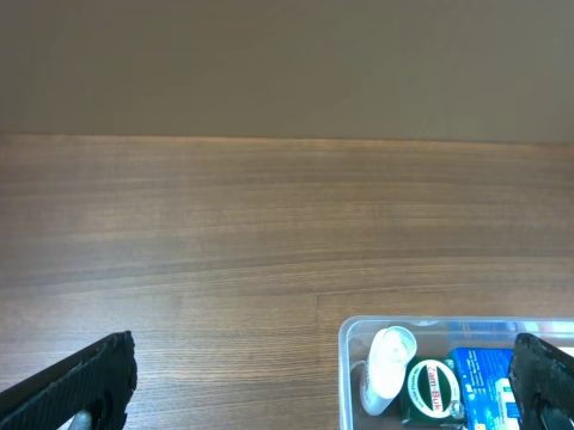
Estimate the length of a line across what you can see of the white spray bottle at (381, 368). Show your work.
True size ≈ 3.3 cm
Opposite edges: (366, 363), (403, 377)
Apparent size = √((403 - 366)² + (377 - 363)²) = 40 px
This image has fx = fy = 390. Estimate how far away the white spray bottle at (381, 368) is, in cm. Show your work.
Depth = focal length · true size / apparent size = 390 · 3.3 / 40 = 32.2 cm
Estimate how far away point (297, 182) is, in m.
0.591
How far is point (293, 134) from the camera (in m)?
0.641
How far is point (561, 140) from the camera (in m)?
0.690
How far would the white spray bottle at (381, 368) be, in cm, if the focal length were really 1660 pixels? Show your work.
Depth = focal length · true size / apparent size = 1660 · 3.3 / 40 = 136.9 cm
